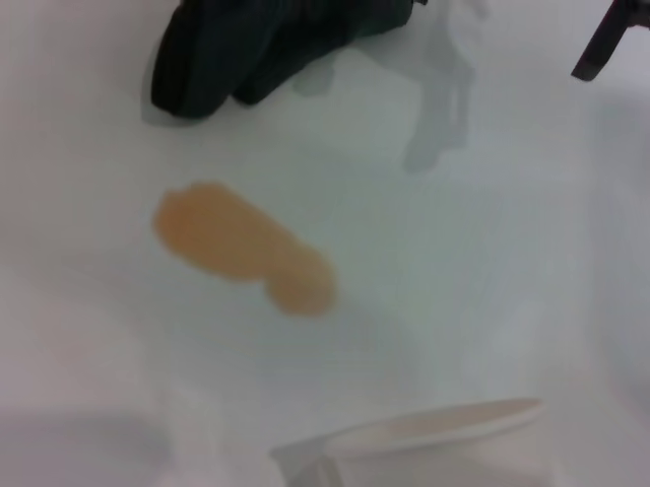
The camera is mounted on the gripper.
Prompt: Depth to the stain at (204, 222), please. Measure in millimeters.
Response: 247 mm.

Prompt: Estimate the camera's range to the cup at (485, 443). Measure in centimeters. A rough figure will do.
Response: 24 cm.

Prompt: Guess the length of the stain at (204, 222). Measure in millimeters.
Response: 80 mm.

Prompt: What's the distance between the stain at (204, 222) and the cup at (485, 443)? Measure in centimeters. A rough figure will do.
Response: 14 cm.

